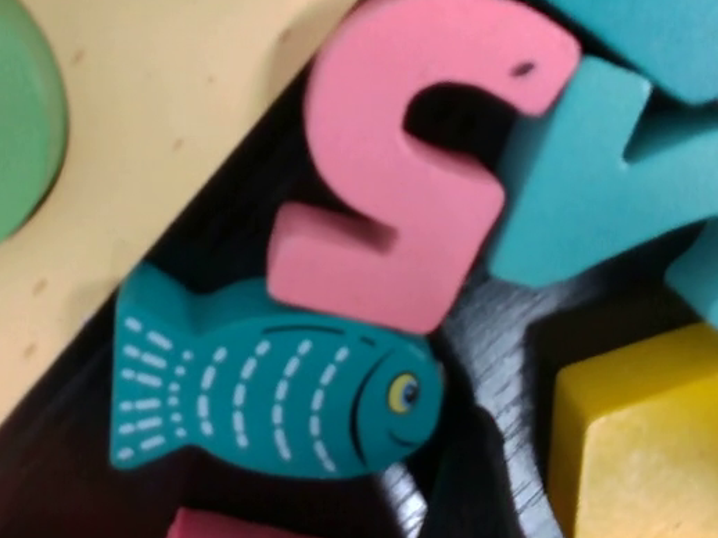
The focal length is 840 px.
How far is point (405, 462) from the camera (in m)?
0.112
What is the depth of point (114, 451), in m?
0.097
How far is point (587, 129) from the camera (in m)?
0.084
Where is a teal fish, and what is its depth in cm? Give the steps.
Pixel: (265, 393)
Endpoints: (113, 365), (443, 381)
Apparent size = √((443 − 113)² + (381 − 365)²) = 330 px
Physical size ≈ 3.7 cm
Depth = focal length × physical size / apparent size = 840 × 3.7 / 330 = 9.4 cm
